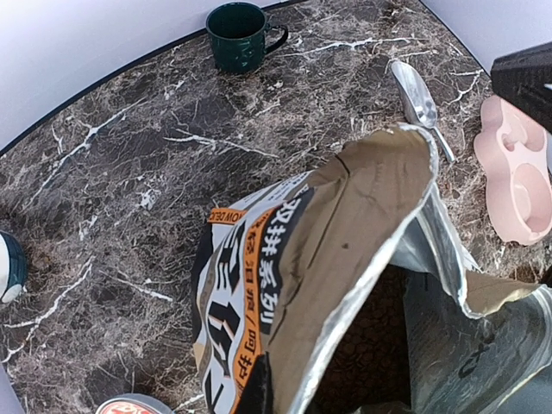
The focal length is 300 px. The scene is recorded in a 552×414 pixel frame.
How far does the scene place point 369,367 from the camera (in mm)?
187

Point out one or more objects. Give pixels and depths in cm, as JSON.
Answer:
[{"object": "pet food", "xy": [366, 349], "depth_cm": 19.1}]

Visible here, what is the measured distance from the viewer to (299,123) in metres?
0.422

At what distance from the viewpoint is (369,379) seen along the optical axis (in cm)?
18.5

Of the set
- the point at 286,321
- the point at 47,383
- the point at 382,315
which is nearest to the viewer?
the point at 286,321

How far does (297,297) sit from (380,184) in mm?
37

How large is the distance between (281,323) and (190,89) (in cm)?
43.4

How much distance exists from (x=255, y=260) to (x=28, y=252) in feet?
1.485

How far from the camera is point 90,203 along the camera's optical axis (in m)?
0.384

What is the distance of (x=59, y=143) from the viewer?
0.405 meters

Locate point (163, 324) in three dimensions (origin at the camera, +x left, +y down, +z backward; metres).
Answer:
(0.138, 0.152, -0.350)

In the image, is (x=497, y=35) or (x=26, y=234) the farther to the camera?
(x=497, y=35)

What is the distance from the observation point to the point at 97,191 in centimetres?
38.8

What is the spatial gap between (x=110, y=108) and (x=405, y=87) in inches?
18.28

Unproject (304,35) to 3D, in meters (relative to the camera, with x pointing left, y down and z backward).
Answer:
(-0.065, -0.308, -0.467)

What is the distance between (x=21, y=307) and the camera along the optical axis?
340 millimetres

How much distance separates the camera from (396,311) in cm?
19.7

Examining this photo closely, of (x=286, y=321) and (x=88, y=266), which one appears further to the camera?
(x=88, y=266)
